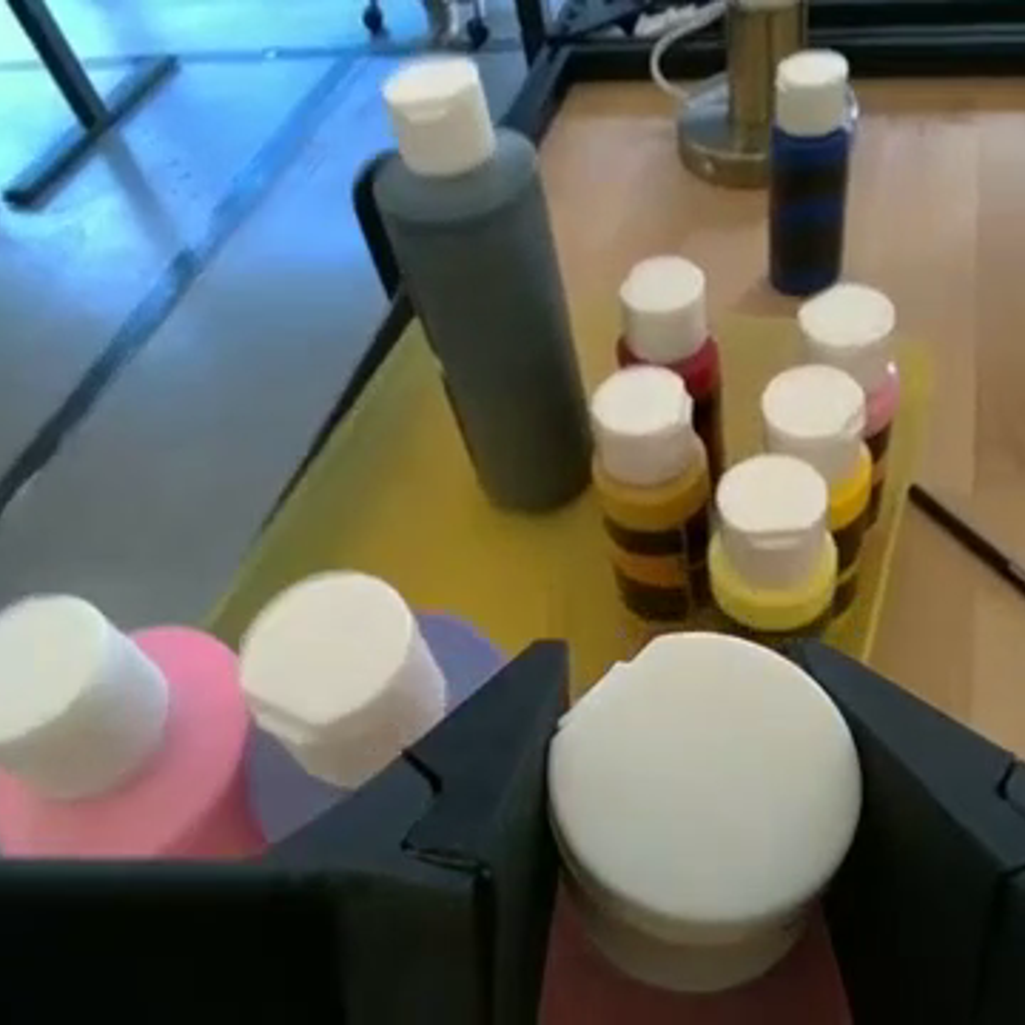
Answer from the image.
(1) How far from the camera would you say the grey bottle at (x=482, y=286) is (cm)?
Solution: 27.8
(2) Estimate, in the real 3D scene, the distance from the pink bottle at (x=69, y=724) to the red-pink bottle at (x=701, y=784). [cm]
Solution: 11.1
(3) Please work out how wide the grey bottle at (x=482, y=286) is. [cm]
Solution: 4.7
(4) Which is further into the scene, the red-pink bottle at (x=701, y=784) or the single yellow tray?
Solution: single yellow tray
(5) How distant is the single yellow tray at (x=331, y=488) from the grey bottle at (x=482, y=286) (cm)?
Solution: 9.9
